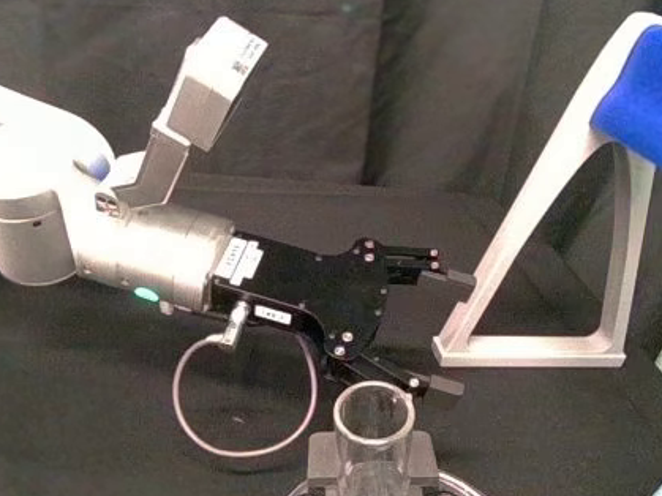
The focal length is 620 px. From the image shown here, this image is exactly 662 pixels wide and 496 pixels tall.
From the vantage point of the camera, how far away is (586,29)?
737 millimetres

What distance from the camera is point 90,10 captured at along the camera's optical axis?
27.59 inches

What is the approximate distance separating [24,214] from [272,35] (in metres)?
0.460

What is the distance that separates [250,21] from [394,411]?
65.6 centimetres

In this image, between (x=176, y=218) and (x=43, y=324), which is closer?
(x=176, y=218)

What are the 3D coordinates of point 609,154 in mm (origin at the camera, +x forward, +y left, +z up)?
(818, -365, 123)

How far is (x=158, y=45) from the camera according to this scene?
0.724 meters

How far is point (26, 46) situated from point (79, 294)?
0.367 metres

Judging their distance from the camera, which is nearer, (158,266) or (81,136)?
(158,266)

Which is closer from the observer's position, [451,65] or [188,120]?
[188,120]

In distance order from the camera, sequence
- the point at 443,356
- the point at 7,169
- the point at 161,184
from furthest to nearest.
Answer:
the point at 443,356
the point at 7,169
the point at 161,184

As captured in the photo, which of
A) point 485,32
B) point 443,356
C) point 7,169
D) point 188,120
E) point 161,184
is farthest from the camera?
point 485,32

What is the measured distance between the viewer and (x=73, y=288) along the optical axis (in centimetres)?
52.8

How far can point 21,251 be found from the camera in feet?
1.171

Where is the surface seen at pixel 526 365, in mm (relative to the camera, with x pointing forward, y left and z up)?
(524, -165, -99)

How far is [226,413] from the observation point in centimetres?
42.5

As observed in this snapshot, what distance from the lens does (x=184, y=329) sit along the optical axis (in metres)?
0.500

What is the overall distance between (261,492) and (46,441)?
139 mm

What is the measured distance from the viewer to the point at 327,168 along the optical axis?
0.816 metres

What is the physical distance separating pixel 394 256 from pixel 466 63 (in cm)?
45.5

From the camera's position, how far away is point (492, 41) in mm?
747

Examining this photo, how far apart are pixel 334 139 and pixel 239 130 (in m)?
0.121

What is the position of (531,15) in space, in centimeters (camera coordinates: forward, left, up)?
(73.0, -23.5, 27.4)
